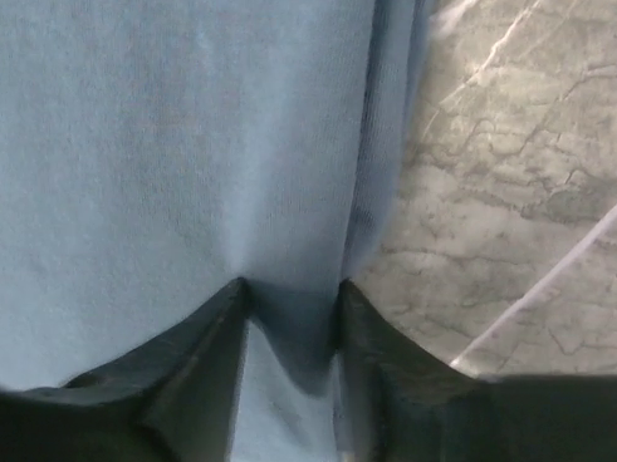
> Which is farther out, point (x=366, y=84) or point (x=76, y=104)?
point (x=76, y=104)
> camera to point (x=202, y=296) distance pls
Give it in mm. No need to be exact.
158
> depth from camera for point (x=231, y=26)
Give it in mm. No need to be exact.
117
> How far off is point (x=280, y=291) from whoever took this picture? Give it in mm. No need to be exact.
141
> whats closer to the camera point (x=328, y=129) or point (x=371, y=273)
point (x=328, y=129)
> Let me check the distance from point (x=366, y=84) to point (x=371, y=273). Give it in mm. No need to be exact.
57
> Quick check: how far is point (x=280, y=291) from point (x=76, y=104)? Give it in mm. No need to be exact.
78
